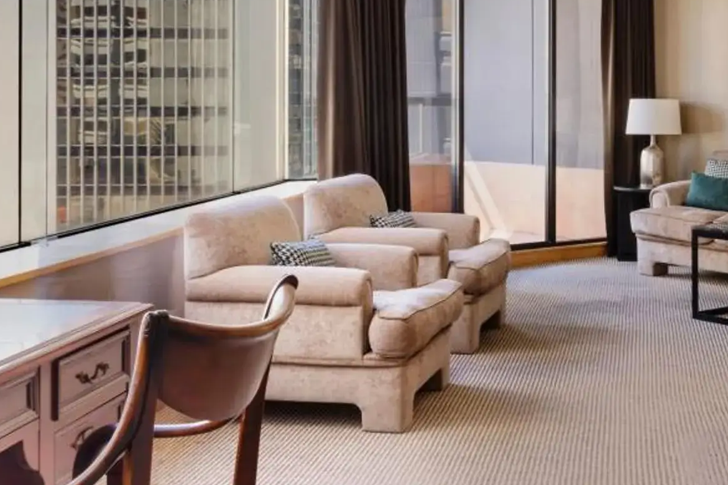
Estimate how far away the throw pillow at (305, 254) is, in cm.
425.8
